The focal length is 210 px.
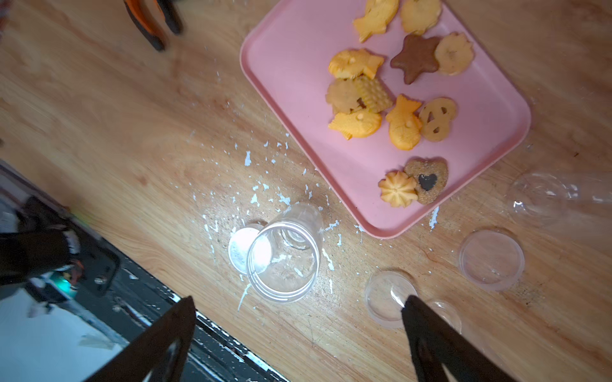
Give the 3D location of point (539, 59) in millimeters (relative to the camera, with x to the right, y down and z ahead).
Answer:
(273, -135, 243)

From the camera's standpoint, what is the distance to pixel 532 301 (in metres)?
0.258

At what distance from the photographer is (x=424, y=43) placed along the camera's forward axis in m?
0.245

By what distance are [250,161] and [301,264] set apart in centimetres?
15.3

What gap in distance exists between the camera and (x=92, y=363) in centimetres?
36.8

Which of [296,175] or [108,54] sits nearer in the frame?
[296,175]

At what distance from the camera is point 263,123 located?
11.74 inches

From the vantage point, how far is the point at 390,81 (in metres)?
0.268

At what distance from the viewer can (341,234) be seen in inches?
11.42

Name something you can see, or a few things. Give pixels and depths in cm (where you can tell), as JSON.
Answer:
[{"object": "clear jar", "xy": [284, 261]}, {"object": "cookies", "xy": [404, 124], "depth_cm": 25.1}, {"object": "pink tray", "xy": [291, 66], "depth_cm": 28.5}]

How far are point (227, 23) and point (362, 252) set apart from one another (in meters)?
0.347

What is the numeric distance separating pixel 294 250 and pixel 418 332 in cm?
22.5

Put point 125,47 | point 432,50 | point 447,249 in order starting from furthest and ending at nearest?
point 125,47 → point 447,249 → point 432,50

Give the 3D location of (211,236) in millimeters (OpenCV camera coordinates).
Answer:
(-131, 70, 320)

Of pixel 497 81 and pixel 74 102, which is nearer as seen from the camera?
pixel 497 81

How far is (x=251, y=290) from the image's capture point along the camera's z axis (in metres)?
0.315

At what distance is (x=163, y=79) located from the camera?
318mm

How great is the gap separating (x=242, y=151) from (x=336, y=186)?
13.9 cm
